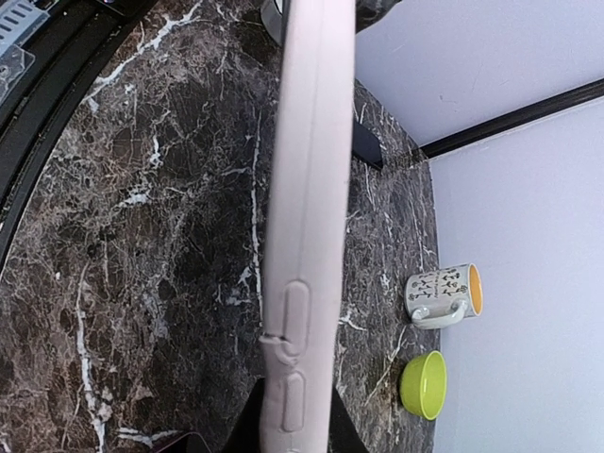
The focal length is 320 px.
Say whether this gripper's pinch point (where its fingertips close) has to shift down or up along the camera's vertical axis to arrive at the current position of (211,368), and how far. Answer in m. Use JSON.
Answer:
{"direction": "down", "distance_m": 0.069}

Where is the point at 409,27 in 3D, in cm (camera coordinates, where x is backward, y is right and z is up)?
(-52.5, 22.8, 39.1)

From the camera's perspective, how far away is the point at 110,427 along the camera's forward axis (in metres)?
0.179

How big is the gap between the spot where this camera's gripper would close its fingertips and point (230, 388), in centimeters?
19.8

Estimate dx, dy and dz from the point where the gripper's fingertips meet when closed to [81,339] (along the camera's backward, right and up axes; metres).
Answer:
(-0.092, -0.150, -0.027)

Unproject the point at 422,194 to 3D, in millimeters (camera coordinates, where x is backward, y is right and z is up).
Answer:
(-691, 293, 73)

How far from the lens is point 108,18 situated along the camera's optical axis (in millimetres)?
245

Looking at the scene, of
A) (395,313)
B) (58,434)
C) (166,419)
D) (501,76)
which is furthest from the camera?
(501,76)

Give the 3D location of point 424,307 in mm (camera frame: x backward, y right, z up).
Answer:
(-479, 210, -128)

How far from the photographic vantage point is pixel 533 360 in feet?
1.552

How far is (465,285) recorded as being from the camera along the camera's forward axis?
43.5 cm

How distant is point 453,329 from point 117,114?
2.327ft

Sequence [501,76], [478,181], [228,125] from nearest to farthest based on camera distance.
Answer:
1. [228,125]
2. [501,76]
3. [478,181]

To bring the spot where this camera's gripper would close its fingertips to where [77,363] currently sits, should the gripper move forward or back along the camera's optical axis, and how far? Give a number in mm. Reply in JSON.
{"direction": "forward", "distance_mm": 84}

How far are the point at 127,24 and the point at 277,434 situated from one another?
369 mm

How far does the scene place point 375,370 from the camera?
16.33 inches

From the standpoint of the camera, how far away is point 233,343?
27.6 cm

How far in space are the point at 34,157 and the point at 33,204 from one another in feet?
0.123

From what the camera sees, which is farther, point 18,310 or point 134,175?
point 134,175

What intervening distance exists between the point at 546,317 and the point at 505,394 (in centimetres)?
17.4

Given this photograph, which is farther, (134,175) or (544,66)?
(544,66)

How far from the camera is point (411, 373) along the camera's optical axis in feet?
1.409

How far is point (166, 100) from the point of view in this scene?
0.282m

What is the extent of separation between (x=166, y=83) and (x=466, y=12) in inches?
22.12

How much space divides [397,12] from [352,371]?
61.5cm

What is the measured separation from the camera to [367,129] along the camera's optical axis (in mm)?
549

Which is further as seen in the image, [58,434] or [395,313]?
[395,313]
